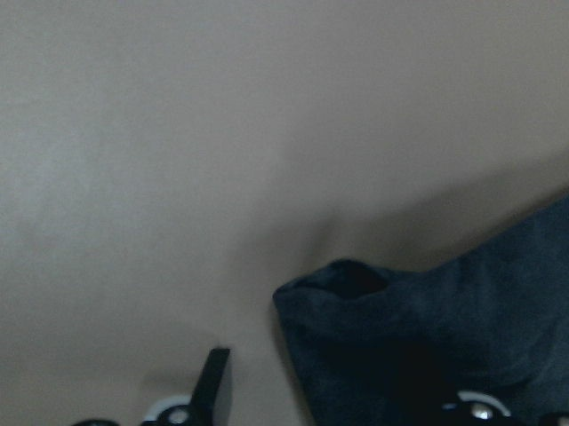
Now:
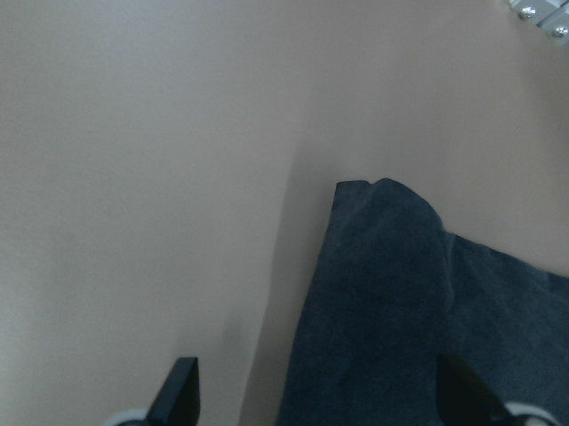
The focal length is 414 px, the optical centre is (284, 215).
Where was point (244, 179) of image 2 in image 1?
out of view
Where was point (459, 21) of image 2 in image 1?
out of view
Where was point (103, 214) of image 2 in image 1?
out of view
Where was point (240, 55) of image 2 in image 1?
out of view
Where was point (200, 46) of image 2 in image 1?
out of view
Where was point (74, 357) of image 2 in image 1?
out of view
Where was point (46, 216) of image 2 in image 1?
out of view
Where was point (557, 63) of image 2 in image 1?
out of view
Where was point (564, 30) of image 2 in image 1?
out of view
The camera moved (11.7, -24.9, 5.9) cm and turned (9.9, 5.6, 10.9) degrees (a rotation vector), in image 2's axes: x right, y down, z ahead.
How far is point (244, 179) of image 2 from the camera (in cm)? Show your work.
Same point in image 1: out of view, so can't triangulate
Depth by eye ≈ 22.9 cm
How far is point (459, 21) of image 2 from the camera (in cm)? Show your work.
Same point in image 1: out of view, so can't triangulate
Depth by eye ≈ 30.0 cm
